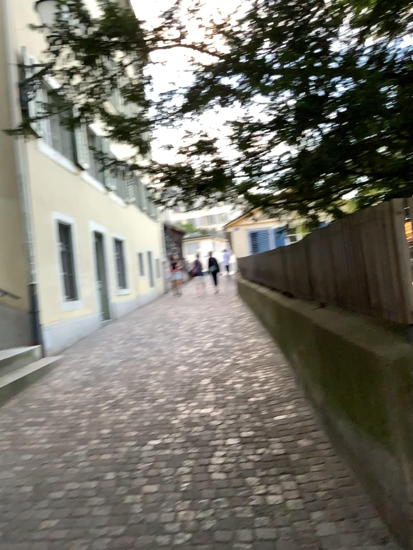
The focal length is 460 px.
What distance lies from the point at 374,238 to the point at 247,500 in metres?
1.66

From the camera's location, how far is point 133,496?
2.79 metres

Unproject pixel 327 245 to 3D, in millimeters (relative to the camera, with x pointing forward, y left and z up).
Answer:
(3074, -810, 161)

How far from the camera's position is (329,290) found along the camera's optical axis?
322 cm

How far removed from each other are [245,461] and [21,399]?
2653mm

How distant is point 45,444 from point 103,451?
0.53 meters

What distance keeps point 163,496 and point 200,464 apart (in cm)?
43

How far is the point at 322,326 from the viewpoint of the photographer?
3008mm

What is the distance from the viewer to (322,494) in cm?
263

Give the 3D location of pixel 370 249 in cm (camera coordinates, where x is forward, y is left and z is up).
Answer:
(258, -92, 11)

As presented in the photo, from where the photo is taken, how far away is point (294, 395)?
13.9 feet

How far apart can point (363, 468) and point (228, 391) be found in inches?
93.3

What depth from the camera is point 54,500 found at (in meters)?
2.78

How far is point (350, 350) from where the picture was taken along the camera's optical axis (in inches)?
97.4

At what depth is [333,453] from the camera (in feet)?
9.84

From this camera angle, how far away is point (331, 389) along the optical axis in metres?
2.90

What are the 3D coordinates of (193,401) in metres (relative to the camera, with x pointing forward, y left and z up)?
(4.43, 0.11, -1.28)
